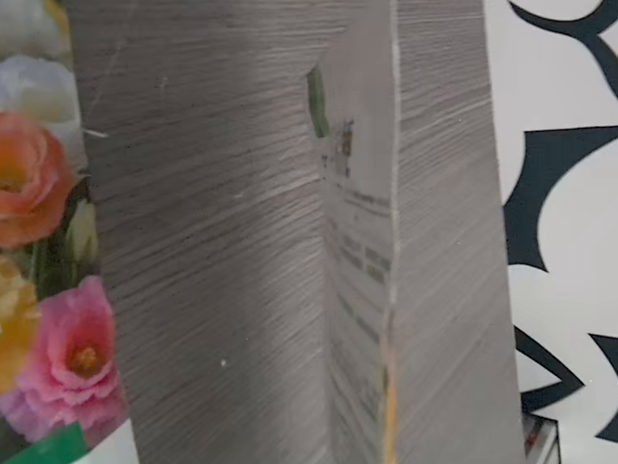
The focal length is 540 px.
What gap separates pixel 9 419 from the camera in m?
0.140

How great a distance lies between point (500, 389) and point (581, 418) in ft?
0.470

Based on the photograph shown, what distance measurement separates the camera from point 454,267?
13.04 inches

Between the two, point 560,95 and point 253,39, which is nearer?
point 253,39

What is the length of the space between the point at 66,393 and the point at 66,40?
0.084 m

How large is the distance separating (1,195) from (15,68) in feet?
0.093

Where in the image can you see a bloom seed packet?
(360,256)

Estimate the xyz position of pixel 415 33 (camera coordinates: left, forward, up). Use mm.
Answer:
(-59, 286, 100)

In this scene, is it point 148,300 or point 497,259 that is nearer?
point 148,300

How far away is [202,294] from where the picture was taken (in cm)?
18.2

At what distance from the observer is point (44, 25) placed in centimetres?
14.2

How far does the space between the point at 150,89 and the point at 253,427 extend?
0.372 ft

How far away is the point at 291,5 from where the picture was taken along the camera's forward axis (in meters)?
0.210

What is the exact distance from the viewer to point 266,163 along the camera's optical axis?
0.662 ft

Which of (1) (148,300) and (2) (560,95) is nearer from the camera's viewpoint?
(1) (148,300)

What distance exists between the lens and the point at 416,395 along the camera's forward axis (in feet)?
0.969

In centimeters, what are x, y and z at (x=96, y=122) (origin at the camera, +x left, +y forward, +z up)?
(5.5, 15.3, 2.7)

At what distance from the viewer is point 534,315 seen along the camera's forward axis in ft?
1.558
